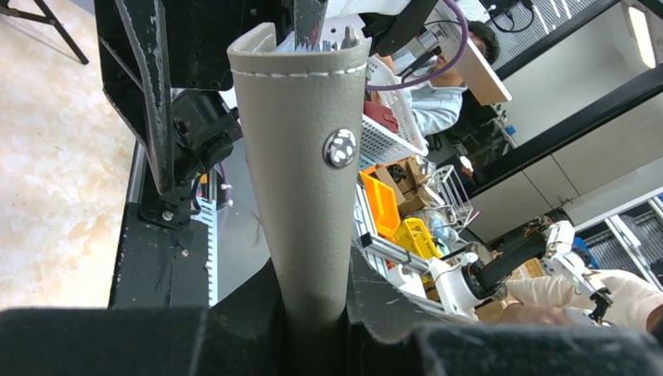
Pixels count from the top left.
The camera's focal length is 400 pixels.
distance from camera to point (479, 156)?
[A] 14.96 m [B] 2.59 m [C] 8.34 m [D] 4.65 m
D
Which is the more distant of point (229, 272) and point (578, 25)?
[A] point (229, 272) [B] point (578, 25)
B
Distance of point (578, 25) relative to point (199, 241)?
[A] 4.81 m [B] 8.24 m
A
Determine whether point (199, 241) or point (506, 67) is closer to the camera.
[A] point (506, 67) [B] point (199, 241)
B
Now determine: point (121, 94) or point (355, 105), which is farther from the camera?
[A] point (121, 94) [B] point (355, 105)
A
